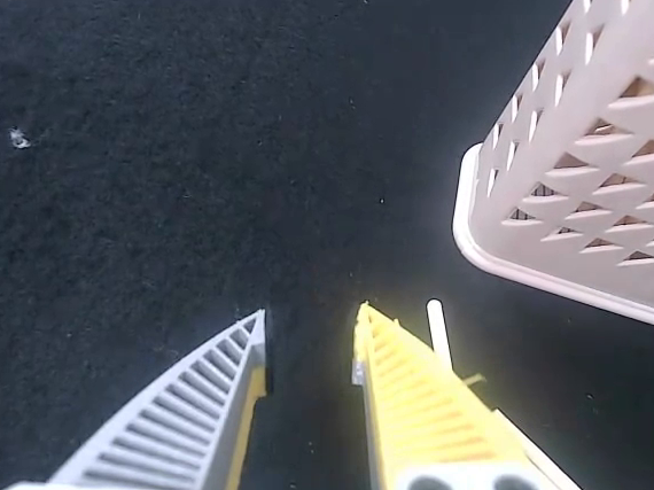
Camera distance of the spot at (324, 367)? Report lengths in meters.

Roughly 0.182 m.

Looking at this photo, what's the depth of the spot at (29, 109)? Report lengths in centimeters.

Roughly 21.4 cm.

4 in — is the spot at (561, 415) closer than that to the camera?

Nope.

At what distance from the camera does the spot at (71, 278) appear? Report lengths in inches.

Roughly 7.2 in.

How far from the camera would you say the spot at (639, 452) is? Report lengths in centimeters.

Roughly 18.8 cm.

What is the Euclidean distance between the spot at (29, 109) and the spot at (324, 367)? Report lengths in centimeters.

Roughly 15.9 cm.

